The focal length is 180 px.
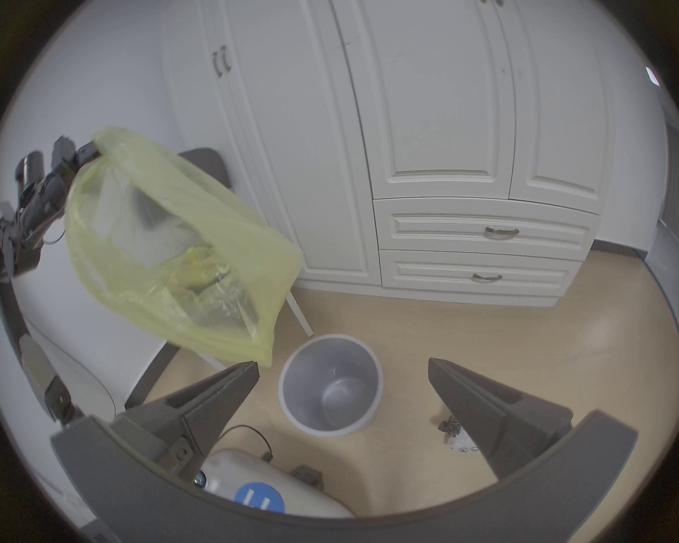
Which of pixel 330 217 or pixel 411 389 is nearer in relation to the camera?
pixel 411 389

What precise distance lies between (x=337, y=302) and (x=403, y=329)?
0.326 meters

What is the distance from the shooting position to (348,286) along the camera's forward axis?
83.8 cm

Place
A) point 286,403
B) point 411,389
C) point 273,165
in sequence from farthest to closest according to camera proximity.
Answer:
point 273,165 > point 411,389 > point 286,403

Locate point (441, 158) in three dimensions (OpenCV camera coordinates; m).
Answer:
(0.262, -0.290, 0.386)

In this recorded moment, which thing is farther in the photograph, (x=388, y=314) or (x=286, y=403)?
(x=388, y=314)

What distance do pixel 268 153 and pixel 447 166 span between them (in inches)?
21.57

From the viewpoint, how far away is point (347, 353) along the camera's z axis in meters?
0.456

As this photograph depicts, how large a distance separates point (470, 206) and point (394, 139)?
10.87 inches

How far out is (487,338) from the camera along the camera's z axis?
52.8cm

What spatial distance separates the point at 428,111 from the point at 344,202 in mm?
352

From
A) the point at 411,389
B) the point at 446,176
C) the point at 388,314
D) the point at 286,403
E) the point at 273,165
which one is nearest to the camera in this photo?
the point at 286,403

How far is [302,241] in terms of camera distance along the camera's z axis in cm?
74.3

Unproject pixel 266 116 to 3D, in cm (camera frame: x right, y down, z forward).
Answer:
(-22.7, -48.4, 44.2)

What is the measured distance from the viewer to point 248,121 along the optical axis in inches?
18.23

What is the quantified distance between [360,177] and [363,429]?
28.78 inches

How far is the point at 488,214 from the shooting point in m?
0.419

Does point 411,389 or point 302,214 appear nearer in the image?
point 411,389

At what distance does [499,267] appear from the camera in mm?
506

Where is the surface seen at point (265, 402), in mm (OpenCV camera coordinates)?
(-262, 460, 538)

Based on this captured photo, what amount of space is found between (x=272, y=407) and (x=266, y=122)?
3.079ft

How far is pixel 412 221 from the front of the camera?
530mm

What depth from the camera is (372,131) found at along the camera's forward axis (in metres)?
0.401
